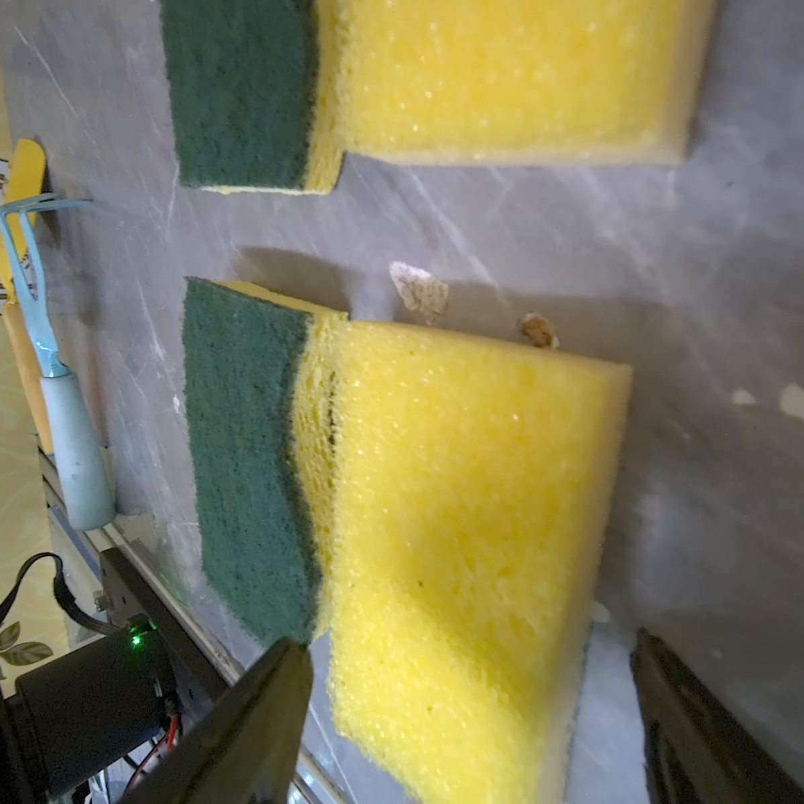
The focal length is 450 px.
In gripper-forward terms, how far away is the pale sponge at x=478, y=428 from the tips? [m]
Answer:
0.016
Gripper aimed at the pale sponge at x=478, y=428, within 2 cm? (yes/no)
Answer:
no
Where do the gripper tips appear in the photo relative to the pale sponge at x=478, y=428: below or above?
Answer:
below
